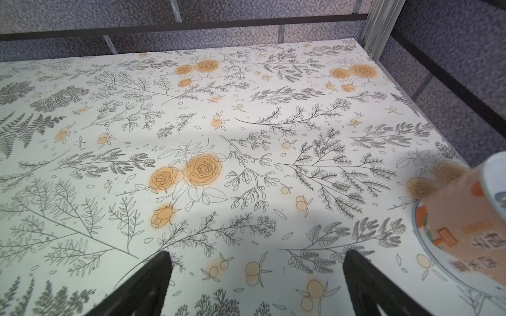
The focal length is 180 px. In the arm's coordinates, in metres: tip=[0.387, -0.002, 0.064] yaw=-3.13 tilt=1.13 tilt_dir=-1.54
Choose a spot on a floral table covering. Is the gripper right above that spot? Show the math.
Floral table covering: at (243, 159)
Going straight down, the gripper lands at: (258, 274)
Offset right in the picture ≈ -0.016 m
Offset up in the picture ≈ 0.100 m
Picture right, in the arm's axes = (cos(yaw), sin(yaw)) = (cos(-3.13), sin(-3.13)) = (-1.000, -0.012)
Picture up, in the arm's axes = (-sin(yaw), cos(yaw)) = (0.012, -1.000)
Move = offset right × picture right + offset up × picture up = -0.016 × (-1.000, -0.012) + 0.100 × (0.012, -1.000) = (0.017, -0.100) m
New position = tip + move = (0.387, -0.002) + (0.017, -0.100) = (0.404, -0.102) m
Distance to move = √(0.017² + (-0.100)²) = 0.101 m
Lined up (within 0.02 m)? 0.101 ≥ 0.02, so no
